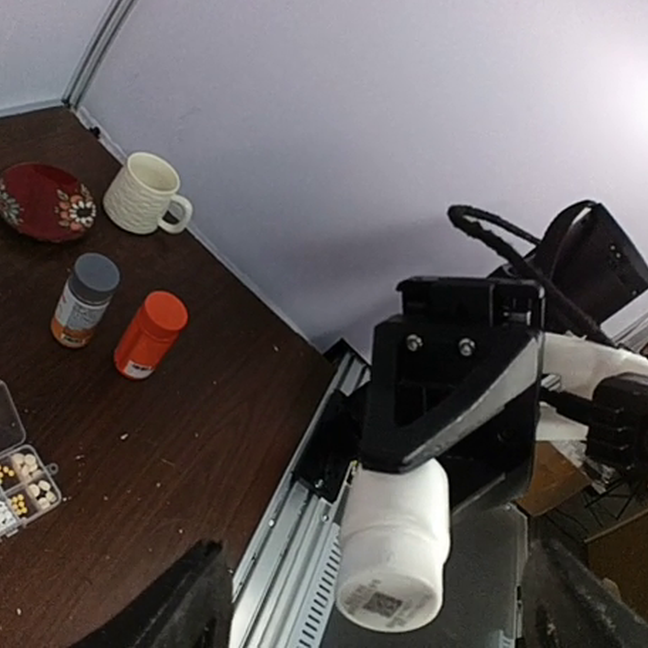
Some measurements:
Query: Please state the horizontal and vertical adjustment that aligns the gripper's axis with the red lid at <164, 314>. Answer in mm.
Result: The alignment correction needed for the red lid at <164, 314> in the gripper's own frame is 225 mm left and 101 mm down.
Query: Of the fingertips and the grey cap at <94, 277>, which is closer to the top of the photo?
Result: The grey cap at <94, 277> is closer to the top edge than the fingertips.
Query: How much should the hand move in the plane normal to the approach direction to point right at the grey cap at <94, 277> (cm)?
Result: To line the gripper up with the grey cap at <94, 277> in its own frame, it should move 28.7 cm left and 4.9 cm down.
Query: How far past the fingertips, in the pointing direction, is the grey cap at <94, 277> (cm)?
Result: 34.1 cm in the pointing direction.
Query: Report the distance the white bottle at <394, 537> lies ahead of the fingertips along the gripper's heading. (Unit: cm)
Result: 1.1 cm from the fingertips.
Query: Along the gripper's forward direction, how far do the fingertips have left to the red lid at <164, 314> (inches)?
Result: 14.4 in in the pointing direction.
